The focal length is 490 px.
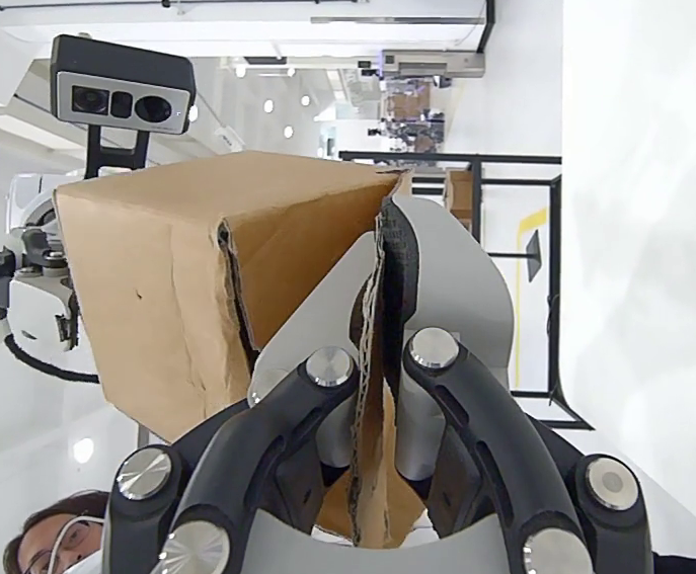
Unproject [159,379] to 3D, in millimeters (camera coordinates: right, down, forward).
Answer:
(-51, 25, 143)

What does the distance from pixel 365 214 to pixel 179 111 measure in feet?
0.553

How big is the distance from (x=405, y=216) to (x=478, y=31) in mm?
4407

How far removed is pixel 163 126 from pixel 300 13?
3.733 m

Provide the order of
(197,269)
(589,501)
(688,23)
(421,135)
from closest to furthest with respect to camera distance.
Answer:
1. (589,501)
2. (197,269)
3. (688,23)
4. (421,135)

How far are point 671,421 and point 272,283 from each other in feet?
1.248

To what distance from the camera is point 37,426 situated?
3935mm

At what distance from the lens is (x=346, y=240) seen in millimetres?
132

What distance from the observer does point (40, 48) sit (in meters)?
3.157

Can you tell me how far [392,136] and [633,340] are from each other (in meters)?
5.153

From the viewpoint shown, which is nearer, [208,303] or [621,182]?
[208,303]

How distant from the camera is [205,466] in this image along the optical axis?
0.254ft

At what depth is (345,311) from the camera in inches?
4.11

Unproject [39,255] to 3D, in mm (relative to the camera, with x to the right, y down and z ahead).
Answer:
(-134, -14, 225)

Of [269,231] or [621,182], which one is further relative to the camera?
[621,182]

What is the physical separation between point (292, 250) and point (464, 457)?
0.062m

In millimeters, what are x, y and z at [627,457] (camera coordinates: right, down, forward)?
(254, 159, 434)

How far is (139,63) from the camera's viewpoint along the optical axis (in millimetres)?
241

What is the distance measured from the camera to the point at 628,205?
42.9 centimetres

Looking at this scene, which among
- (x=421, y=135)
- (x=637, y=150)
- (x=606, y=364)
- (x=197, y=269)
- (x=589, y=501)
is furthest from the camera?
(x=421, y=135)

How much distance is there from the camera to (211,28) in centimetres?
339.7

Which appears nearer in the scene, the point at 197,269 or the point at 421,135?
the point at 197,269

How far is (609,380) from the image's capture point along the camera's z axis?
47.5 cm
